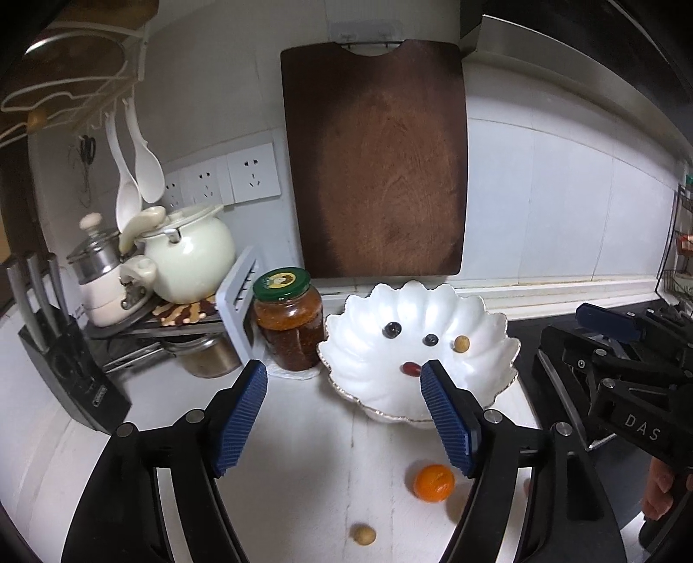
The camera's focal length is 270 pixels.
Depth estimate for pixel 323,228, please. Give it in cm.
41.5 centimetres.
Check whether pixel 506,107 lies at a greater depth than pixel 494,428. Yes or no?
Yes.
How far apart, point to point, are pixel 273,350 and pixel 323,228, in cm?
20.5 centimetres.
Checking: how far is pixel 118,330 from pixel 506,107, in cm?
73.9 centimetres.
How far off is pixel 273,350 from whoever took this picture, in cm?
38.9 centimetres.
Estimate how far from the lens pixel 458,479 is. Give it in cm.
23.3 centimetres.
